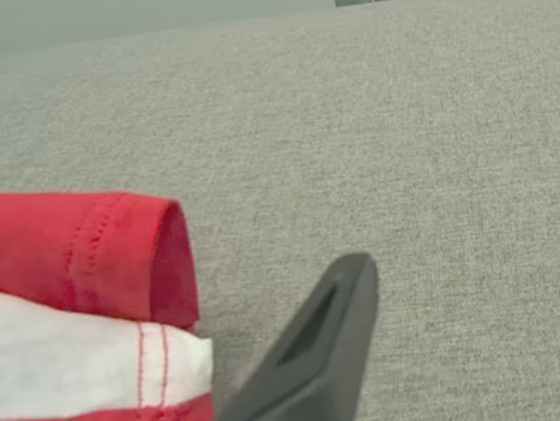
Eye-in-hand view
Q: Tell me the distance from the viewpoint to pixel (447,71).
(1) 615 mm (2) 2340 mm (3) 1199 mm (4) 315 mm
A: 4
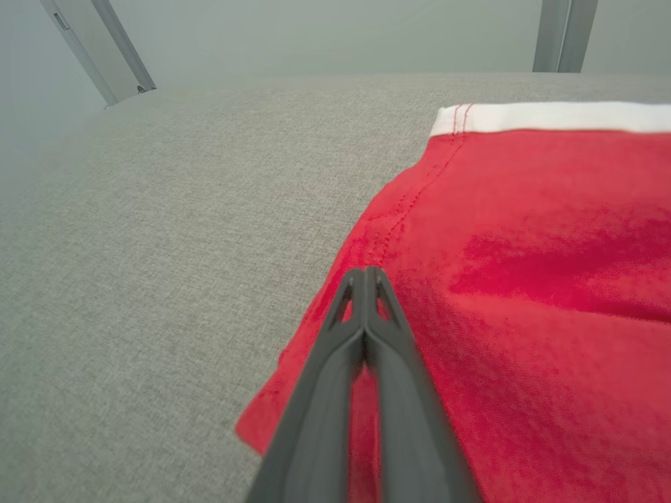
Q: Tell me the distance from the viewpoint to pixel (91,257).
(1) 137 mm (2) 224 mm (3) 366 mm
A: 2
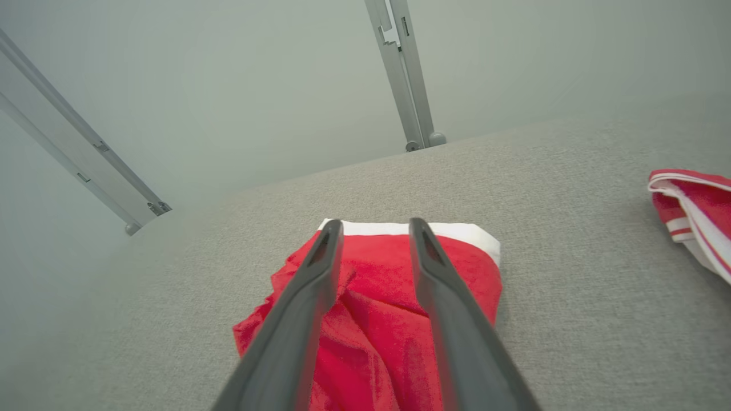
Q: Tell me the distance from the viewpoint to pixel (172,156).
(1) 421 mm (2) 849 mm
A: 2
